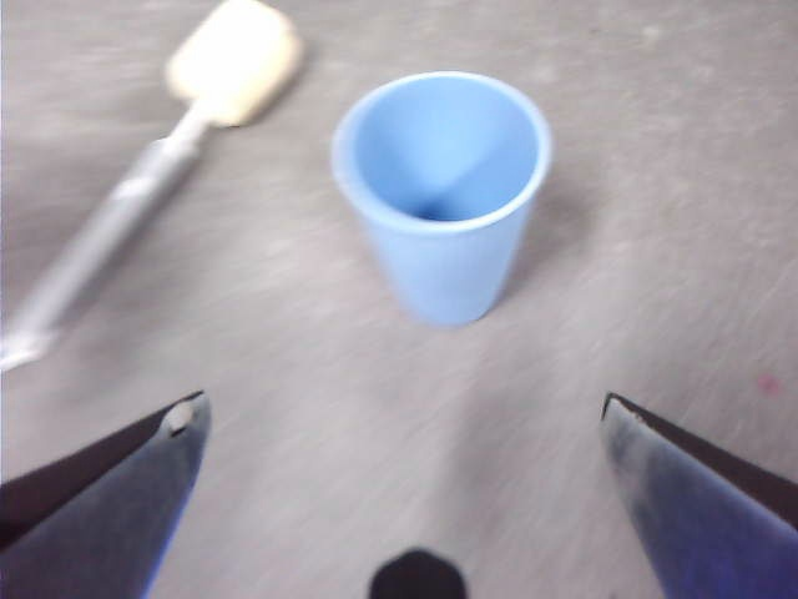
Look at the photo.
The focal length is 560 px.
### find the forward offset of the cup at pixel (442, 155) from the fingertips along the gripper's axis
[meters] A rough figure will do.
0.15 m.

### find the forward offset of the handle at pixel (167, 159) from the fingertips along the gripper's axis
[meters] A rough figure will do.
0.25 m.

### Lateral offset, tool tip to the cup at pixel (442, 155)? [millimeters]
16 mm to the right.

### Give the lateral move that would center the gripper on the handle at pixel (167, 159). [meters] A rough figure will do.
0.15 m to the left.

